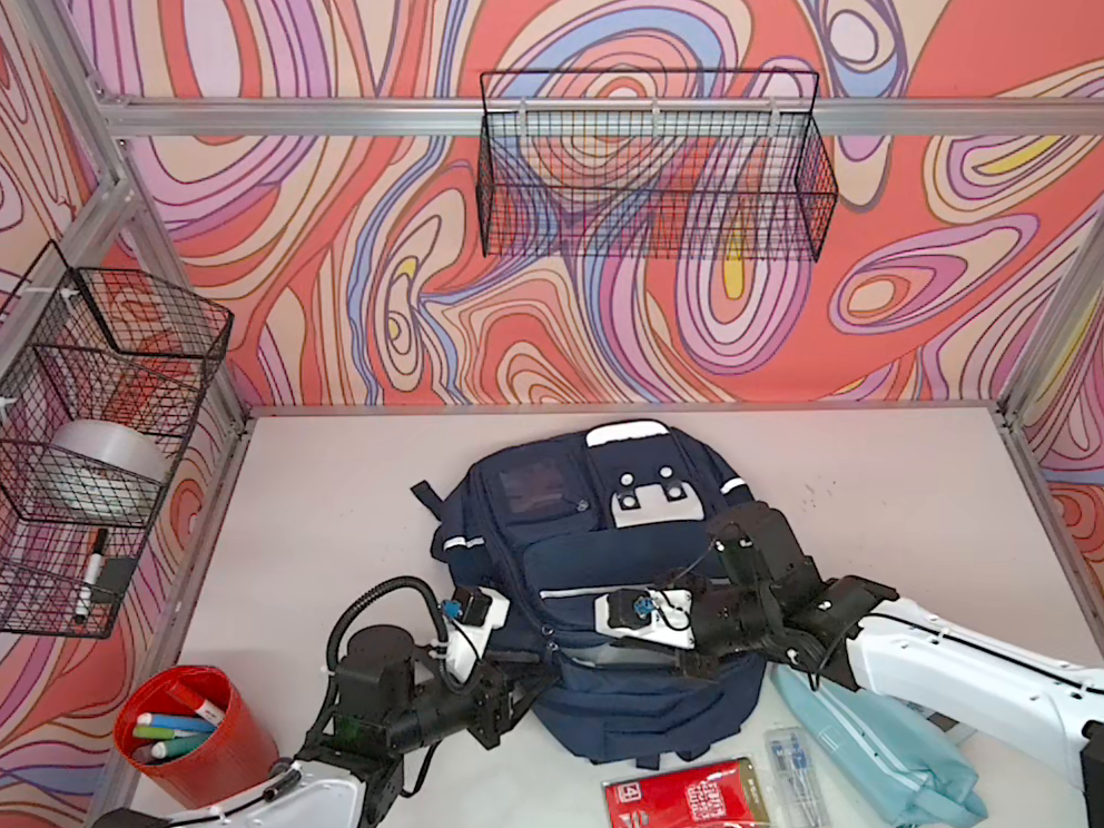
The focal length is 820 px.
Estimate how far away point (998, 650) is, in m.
0.54
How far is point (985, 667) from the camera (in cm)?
53.7
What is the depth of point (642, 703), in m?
0.85
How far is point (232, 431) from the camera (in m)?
1.26
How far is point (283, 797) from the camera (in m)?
0.56
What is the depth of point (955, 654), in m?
0.55
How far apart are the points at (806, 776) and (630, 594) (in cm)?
34.5
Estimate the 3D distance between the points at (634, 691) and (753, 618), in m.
0.19
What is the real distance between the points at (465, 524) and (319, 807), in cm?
47.7
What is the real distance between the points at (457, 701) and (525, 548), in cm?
22.6
